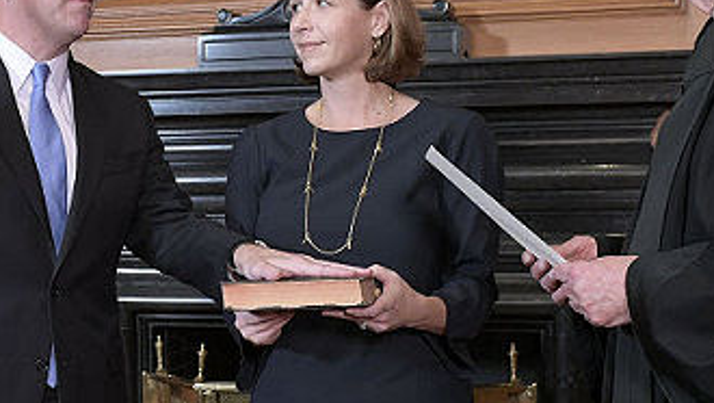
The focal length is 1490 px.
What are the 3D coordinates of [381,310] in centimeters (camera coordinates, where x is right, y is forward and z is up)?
(4, 266, -20)

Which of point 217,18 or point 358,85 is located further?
point 217,18

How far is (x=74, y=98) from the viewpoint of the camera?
8.81ft

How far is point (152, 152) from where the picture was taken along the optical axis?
2836 mm

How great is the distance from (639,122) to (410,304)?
1652mm

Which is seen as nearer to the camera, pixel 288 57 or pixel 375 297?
pixel 375 297

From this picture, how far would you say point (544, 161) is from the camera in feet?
13.9

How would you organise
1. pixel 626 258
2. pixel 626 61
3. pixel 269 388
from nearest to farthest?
pixel 626 258
pixel 269 388
pixel 626 61

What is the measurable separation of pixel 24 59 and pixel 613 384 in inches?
45.3

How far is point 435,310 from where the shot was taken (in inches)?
110

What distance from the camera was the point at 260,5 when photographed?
15.3ft

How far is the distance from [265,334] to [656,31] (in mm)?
2092

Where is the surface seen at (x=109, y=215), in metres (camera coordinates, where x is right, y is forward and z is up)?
(-0.44, 2.64, -0.02)

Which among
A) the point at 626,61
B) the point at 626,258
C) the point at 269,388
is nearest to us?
the point at 626,258

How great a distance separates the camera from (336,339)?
2.88 m

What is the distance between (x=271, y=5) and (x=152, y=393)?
48.3 inches

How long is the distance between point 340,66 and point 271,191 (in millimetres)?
291

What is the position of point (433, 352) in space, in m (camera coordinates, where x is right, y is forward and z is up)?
(0.15, 2.88, -0.29)

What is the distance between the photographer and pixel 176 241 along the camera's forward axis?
2.83 metres

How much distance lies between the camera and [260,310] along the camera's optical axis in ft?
8.56

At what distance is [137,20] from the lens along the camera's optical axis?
4.79 metres

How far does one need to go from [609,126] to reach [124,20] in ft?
5.31

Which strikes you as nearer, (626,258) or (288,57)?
(626,258)
